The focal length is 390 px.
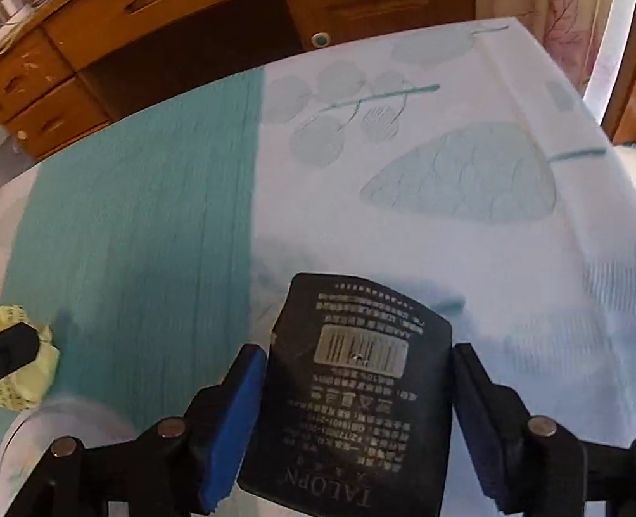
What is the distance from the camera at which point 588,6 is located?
0.26m

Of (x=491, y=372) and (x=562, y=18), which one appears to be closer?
(x=491, y=372)

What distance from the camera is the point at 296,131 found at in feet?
0.66

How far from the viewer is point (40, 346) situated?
0.524ft

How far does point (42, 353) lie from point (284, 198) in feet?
0.50

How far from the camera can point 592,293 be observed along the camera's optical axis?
0.401 ft

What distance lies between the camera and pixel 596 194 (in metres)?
0.14

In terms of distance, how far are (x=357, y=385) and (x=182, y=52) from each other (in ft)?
2.55

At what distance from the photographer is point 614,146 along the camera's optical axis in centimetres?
51.1

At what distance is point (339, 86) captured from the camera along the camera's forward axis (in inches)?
8.25

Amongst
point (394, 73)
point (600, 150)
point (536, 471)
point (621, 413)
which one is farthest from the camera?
point (394, 73)

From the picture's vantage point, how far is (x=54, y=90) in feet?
2.30

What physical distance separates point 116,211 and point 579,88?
471 millimetres

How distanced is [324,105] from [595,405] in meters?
0.20

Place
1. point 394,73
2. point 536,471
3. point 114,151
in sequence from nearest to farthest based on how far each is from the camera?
point 536,471
point 394,73
point 114,151

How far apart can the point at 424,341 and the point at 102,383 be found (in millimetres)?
157

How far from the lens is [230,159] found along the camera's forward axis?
0.21 metres

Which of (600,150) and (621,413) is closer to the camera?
(621,413)

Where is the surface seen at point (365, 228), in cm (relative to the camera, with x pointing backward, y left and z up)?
(-16.3, -2.0, 1.3)

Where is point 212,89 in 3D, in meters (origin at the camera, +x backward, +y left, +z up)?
(-0.245, 0.075, 0.116)

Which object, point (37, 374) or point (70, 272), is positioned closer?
point (37, 374)

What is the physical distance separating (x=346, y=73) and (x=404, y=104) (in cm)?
4.8

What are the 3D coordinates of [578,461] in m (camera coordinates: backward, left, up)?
(-0.058, -0.051, -0.042)
